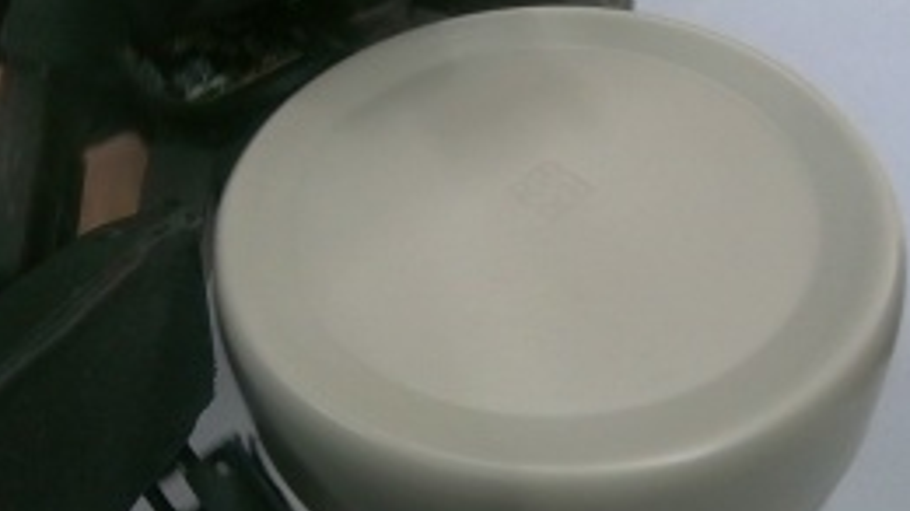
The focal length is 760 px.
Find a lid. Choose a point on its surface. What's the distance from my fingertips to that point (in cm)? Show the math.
Where the fingertips would meet: at (573, 229), depth: about 11.2 cm
Lid: at (544, 225), depth: about 8.3 cm
Ahead = object depth - fingertip depth = 8.3 - 11.2 = -2.9 cm
Right of the fingertips: about -0.5 cm
Down from the fingertips: about -0.2 cm
Total distance = sqrt(ahead^2 + right^2 + down^2) = sqrt((-2.9)^2 + (-0.5)^2 + (-0.2)^2) = 2.9 cm
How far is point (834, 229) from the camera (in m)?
0.081
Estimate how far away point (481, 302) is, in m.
0.076
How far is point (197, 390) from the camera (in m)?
0.084
